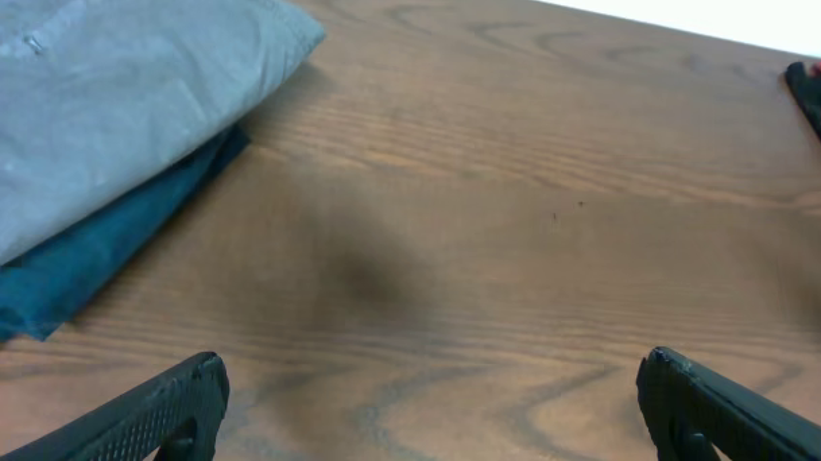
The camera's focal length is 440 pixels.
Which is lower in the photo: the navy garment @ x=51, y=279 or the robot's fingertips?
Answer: the robot's fingertips
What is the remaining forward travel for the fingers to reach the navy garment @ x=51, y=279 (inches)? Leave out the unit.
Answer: 4.9
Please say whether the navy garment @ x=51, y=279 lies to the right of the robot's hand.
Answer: nope
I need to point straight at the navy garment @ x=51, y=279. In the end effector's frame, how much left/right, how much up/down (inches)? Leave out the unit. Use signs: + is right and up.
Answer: (-8.1, -2.4)
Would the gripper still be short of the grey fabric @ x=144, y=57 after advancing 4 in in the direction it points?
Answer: yep
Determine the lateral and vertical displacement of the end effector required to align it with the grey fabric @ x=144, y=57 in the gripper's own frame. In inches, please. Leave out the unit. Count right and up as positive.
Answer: (-7.4, 1.7)
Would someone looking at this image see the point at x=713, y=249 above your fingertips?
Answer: yep
